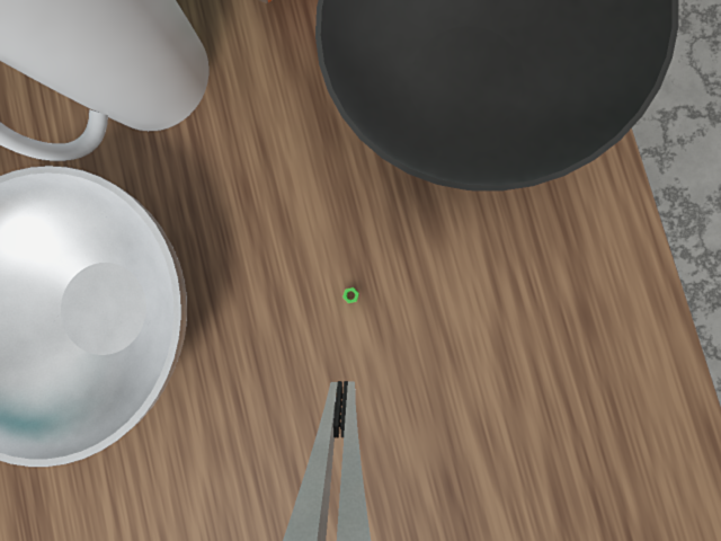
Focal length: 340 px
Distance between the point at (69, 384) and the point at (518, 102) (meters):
0.365m
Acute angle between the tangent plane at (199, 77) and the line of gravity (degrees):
6 deg
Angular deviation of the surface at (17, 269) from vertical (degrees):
56 deg
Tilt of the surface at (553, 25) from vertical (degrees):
50 deg
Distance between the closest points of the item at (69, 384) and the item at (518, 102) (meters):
0.124m
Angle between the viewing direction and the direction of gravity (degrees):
6 deg
